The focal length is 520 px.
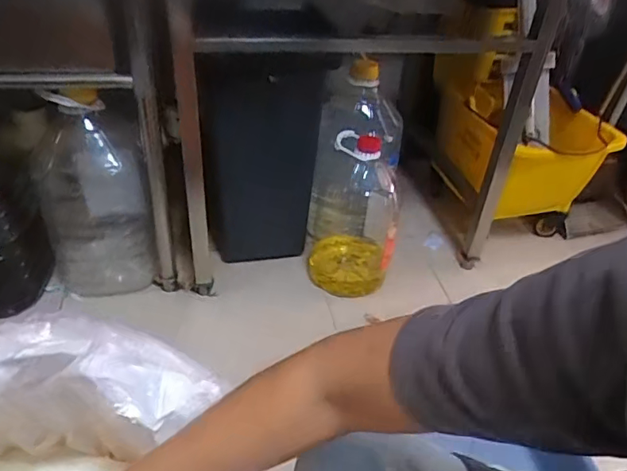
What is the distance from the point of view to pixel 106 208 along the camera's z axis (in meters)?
1.136

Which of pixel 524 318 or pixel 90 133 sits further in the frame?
pixel 90 133

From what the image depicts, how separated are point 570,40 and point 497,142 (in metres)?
0.433

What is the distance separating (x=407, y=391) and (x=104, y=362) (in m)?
0.292

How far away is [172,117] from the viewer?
1200 millimetres

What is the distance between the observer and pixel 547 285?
0.841ft

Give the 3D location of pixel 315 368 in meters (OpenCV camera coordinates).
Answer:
(0.001, 0.090, 0.351)

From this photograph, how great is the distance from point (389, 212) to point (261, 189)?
34.9 cm

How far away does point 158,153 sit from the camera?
3.523 ft

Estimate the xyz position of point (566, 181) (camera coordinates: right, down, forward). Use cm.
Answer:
(67.4, -14.3, 138.3)

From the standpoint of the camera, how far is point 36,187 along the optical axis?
3.564 ft

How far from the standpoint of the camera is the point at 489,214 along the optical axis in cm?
140.2

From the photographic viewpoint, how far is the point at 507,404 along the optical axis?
26.6cm

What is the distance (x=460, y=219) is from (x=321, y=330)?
1.896 feet

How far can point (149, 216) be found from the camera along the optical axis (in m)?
1.165

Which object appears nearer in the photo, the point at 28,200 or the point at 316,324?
the point at 28,200

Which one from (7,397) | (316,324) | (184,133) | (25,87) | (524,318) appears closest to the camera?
(524,318)

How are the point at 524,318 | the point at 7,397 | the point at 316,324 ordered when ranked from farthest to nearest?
the point at 316,324
the point at 7,397
the point at 524,318

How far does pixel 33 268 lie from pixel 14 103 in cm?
36.5

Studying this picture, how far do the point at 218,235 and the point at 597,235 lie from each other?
119.5cm

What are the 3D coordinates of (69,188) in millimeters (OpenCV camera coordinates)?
(-514, -100, 1094)

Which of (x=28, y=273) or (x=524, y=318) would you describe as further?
(x=28, y=273)

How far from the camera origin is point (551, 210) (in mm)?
1531
